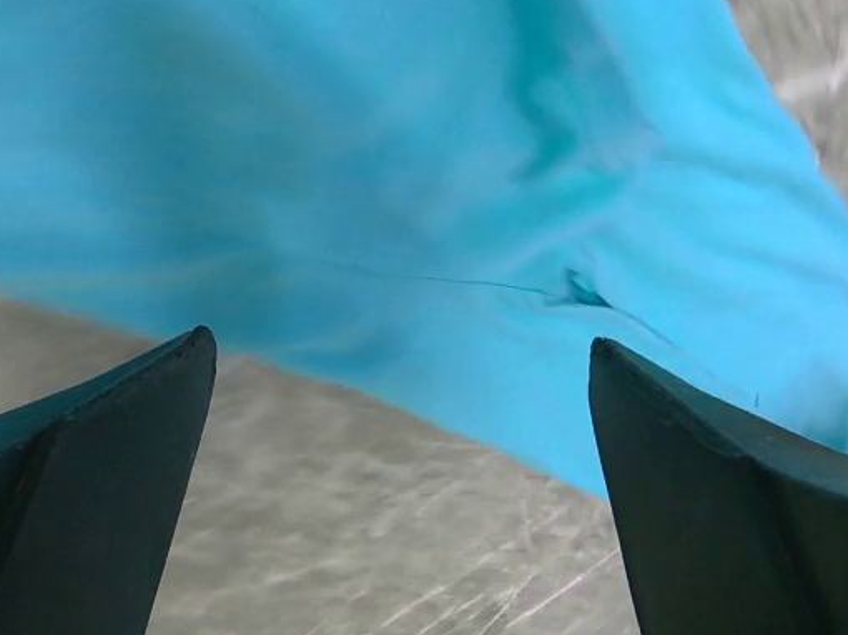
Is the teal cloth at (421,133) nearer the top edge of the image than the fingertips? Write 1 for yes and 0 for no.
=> 1
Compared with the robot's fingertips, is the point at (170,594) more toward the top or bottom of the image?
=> bottom
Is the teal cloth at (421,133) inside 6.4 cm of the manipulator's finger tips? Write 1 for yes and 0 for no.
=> 0
